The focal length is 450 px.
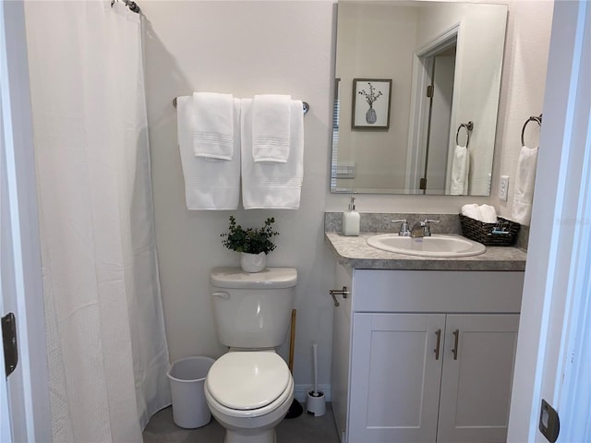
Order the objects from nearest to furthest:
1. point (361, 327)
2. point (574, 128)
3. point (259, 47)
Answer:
point (574, 128)
point (361, 327)
point (259, 47)

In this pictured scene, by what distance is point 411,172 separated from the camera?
224cm

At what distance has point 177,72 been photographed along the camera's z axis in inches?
83.4

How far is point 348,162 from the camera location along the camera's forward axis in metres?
2.22

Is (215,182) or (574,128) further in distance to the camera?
(215,182)

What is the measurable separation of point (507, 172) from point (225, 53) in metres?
1.45

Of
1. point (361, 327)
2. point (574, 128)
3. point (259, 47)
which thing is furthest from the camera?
point (259, 47)

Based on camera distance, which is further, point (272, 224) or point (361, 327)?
point (272, 224)

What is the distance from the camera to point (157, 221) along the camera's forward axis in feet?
7.32

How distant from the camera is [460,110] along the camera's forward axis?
2201mm

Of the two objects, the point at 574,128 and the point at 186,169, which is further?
the point at 186,169

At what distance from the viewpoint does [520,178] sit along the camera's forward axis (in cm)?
187

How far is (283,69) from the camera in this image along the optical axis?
2141 mm

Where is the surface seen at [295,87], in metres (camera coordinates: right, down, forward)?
(0.00, -0.65, 2.16)

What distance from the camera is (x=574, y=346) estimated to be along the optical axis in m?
0.63

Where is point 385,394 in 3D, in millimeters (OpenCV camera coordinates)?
(369, 709, 1834)

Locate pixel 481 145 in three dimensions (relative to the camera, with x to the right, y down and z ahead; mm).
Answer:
(924, -378, 2225)

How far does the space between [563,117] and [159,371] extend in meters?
2.17

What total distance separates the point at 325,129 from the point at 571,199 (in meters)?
1.64

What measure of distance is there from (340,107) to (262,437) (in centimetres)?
152

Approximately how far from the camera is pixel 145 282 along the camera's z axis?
2154 mm

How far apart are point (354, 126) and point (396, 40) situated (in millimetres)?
447

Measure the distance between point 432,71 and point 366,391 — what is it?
4.93 feet
